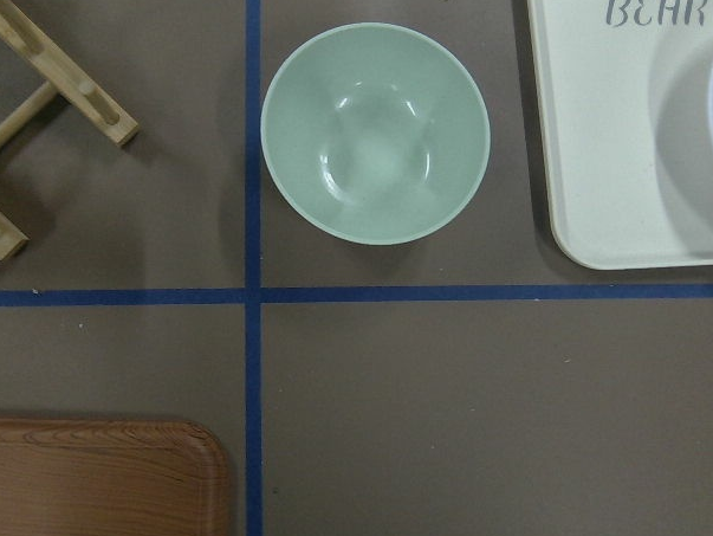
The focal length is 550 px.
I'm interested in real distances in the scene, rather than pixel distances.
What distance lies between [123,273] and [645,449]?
0.362 meters

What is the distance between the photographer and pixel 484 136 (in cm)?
32.1

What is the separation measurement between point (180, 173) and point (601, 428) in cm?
32.7

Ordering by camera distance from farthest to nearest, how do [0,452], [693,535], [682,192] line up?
1. [682,192]
2. [693,535]
3. [0,452]

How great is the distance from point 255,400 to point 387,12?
282 millimetres

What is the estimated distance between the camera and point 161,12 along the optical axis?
1.234 ft

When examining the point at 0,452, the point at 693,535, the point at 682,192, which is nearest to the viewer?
the point at 0,452

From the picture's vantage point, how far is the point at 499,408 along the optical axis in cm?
36.3

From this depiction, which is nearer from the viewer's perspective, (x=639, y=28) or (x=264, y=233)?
(x=264, y=233)

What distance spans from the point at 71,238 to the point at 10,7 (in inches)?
5.34

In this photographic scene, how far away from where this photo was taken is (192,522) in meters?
0.325

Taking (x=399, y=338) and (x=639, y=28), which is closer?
(x=399, y=338)

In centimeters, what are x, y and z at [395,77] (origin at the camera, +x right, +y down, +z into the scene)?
(2.5, -12.0, 34.6)

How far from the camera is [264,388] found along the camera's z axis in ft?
1.158

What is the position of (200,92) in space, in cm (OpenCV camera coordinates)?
(-10.6, -11.9, 37.2)

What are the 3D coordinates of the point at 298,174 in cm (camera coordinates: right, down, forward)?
(-3.5, -5.7, 33.5)

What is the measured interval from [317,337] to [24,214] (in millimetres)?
206

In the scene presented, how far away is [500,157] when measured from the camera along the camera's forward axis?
0.382 meters

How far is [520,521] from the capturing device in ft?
1.162

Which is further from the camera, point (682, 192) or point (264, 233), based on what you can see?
point (682, 192)

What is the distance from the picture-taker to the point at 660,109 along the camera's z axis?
1.298ft

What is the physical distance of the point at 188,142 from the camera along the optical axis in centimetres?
36.7

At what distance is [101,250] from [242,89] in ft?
0.468
